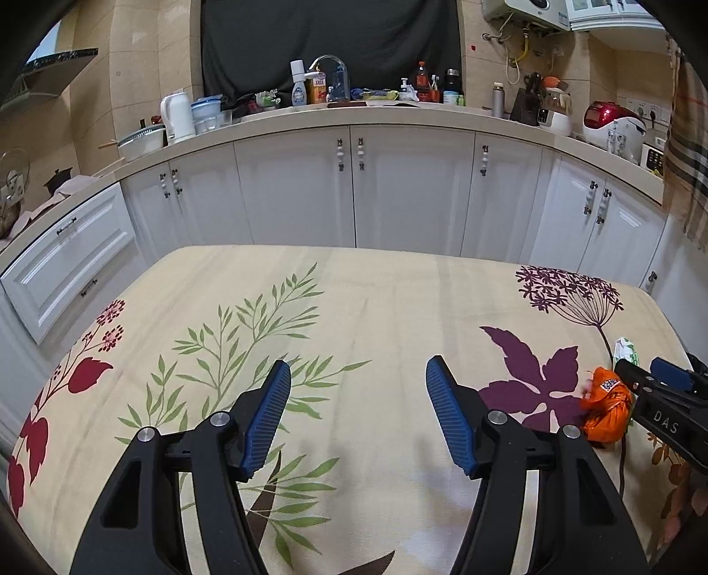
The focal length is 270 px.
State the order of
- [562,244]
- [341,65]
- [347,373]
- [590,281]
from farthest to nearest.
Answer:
1. [341,65]
2. [562,244]
3. [590,281]
4. [347,373]

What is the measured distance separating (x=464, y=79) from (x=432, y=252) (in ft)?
3.320

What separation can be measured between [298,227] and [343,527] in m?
1.030

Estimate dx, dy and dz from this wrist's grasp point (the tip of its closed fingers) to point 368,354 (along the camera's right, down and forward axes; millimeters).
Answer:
(8, 9, 69)

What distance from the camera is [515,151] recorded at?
2.523ft

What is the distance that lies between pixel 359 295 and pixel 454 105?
56.54 inches

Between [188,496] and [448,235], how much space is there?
43.17 inches

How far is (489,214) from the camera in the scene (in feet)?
3.121

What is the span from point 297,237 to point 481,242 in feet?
2.503

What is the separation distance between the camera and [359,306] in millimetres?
243

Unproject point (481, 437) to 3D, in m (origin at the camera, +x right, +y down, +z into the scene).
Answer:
(0.038, 0.043, 0.068)

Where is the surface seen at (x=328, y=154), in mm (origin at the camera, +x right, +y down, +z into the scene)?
(-100, -493, 846)

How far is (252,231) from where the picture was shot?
103.8 cm

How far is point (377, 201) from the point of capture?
95.4cm

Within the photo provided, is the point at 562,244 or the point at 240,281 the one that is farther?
the point at 562,244

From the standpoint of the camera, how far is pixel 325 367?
19.2 centimetres

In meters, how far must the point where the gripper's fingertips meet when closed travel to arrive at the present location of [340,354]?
0.073

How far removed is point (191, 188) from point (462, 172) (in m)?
1.072

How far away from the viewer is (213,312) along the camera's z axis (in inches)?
9.60

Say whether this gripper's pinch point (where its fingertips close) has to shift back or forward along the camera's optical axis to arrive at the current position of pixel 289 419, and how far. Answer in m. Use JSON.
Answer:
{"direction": "forward", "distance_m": 0.028}

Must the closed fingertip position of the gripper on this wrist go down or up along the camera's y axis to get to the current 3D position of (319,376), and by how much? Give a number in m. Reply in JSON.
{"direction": "down", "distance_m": 0.022}

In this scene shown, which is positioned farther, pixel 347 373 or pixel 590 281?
pixel 590 281

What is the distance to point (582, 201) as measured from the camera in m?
0.632

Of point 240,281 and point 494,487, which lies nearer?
point 494,487

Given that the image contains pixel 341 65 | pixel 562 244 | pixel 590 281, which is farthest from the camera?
pixel 341 65

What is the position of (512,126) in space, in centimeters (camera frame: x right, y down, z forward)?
(54.1, -59.7, 69.9)

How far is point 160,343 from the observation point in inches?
8.27
